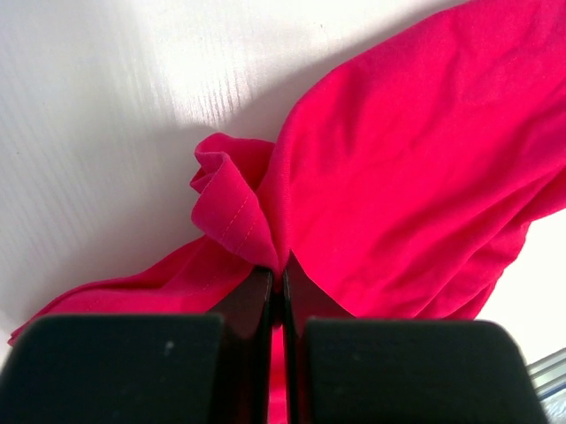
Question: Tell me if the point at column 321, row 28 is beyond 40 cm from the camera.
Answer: No

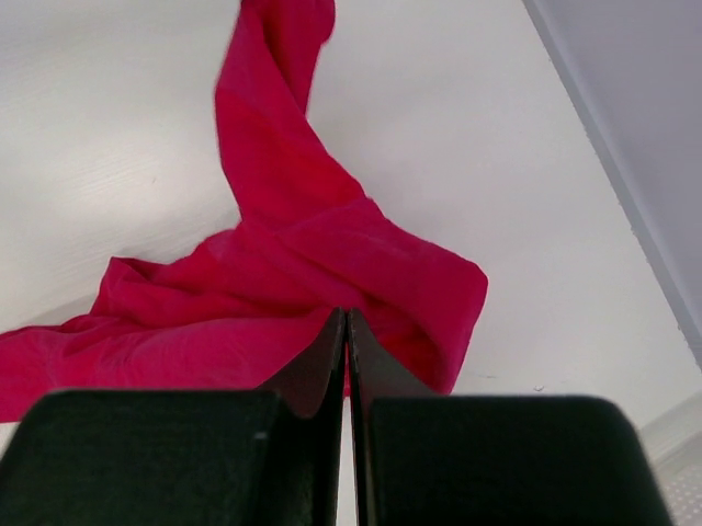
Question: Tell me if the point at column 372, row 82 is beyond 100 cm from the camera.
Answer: No

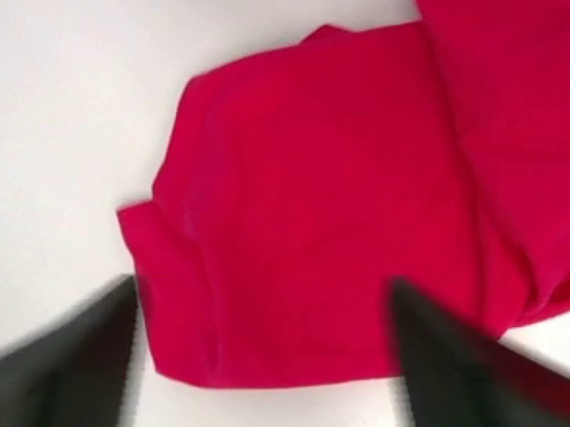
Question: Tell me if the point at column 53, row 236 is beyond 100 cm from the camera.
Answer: No

